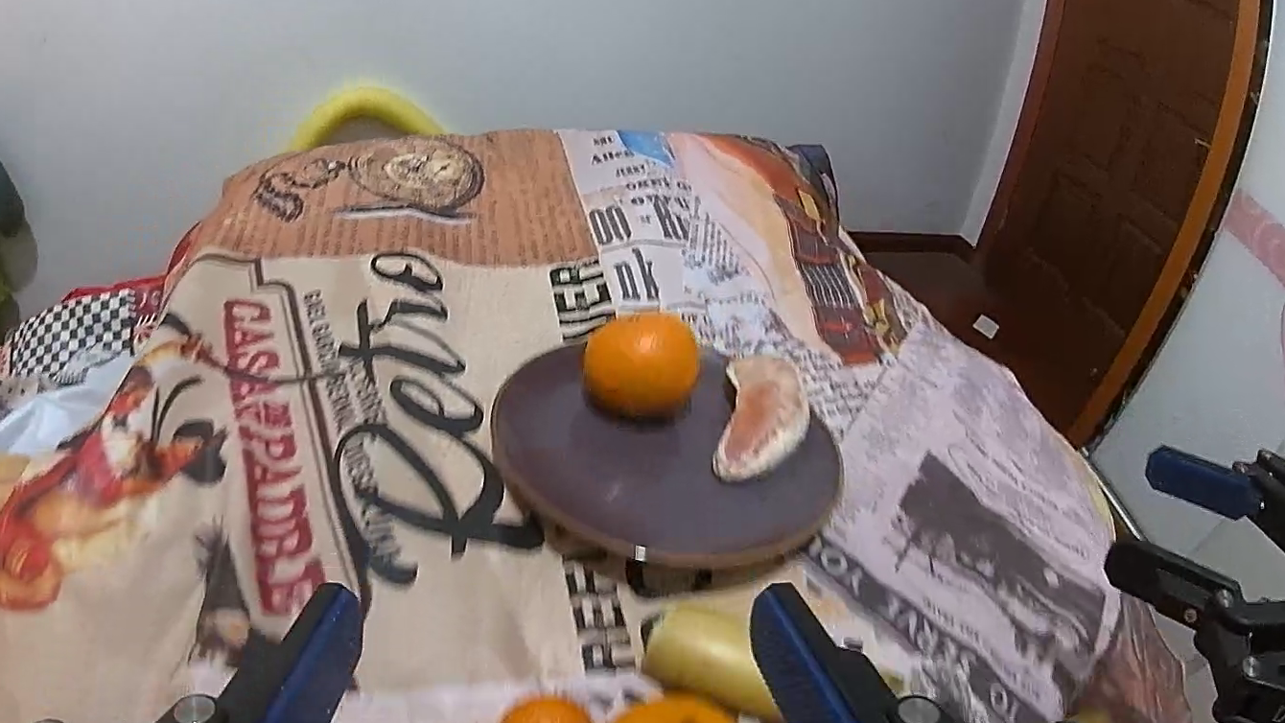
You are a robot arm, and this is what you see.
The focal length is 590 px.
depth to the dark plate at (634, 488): 12 inches
